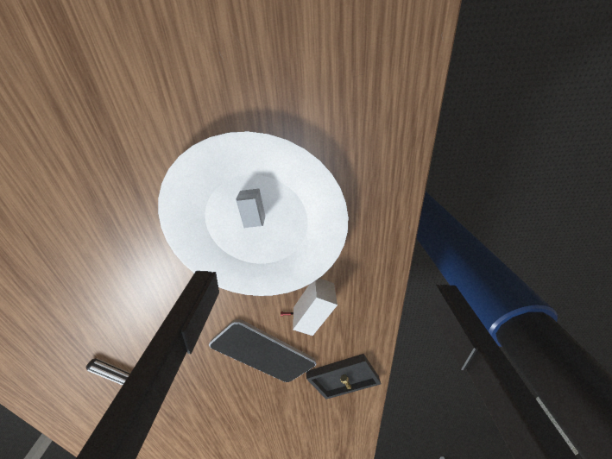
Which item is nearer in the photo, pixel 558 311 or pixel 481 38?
pixel 481 38

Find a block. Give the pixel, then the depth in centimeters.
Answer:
[250,208], 24.0 centimeters

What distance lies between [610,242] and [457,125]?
97.5cm

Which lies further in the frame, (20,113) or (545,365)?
(545,365)

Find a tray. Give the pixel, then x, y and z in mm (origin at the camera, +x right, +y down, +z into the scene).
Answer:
(334, 381), at (50, 269, 447)

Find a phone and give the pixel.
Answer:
(261, 351)

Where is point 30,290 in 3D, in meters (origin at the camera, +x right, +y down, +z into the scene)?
(-0.355, 0.078, 0.324)

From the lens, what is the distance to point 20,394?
1.489 feet

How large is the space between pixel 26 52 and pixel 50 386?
536 mm

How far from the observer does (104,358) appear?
40.3cm

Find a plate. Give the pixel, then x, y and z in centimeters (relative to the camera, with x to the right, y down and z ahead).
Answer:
(288, 207), at (-1.8, -2.3, 26.6)

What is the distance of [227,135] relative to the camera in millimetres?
216

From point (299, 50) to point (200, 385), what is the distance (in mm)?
520

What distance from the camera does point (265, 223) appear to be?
276 mm

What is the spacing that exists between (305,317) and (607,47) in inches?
47.06

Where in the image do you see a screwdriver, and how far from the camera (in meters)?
[107, 371], 0.398 meters

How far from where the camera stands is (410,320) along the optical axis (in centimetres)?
138.3

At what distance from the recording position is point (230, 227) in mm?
277

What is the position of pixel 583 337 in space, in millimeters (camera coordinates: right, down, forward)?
(1631, 635, 1495)

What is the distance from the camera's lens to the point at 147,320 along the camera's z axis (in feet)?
1.176

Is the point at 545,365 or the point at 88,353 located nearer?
the point at 545,365

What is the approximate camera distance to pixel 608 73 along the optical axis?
0.796 metres
